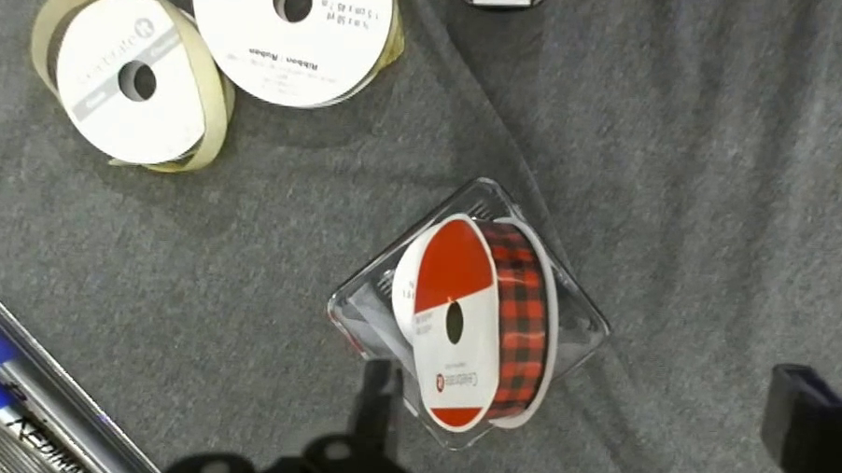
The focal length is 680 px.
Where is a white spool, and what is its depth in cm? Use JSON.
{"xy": [120, 40], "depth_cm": 35.0}
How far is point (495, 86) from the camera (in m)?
0.370
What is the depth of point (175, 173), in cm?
38.0
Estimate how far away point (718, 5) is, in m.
0.355
